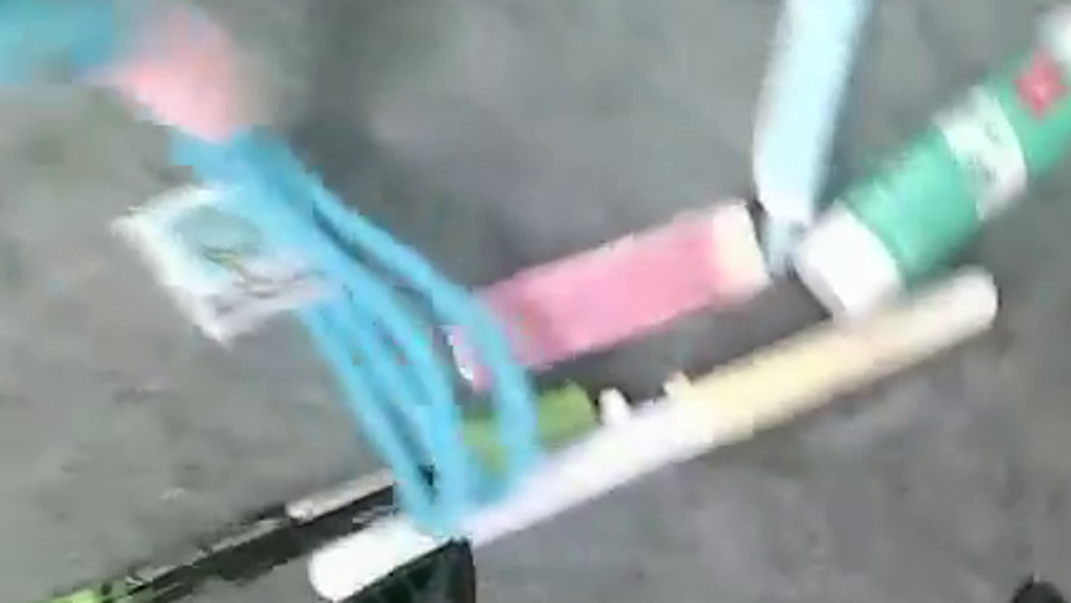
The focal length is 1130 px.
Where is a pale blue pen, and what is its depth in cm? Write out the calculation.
Position in the image: (829, 31)
Opposite edges: (778, 18), (863, 42)
Span in the image = √((863 - 778)² + (42 - 18)²) = 88 px
Actual span ≈ 1.7 cm
Depth = focal length × actual span / span in the image = 1130 × 1.7 / 88 = 21.8 cm
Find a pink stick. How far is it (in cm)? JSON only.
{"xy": [616, 288], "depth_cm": 21.0}
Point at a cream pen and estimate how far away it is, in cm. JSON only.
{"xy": [756, 391], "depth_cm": 21.9}
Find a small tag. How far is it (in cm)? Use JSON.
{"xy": [213, 256], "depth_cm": 21.5}
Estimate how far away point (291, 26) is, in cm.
20.9
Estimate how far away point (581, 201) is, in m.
0.218
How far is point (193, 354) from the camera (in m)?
0.217
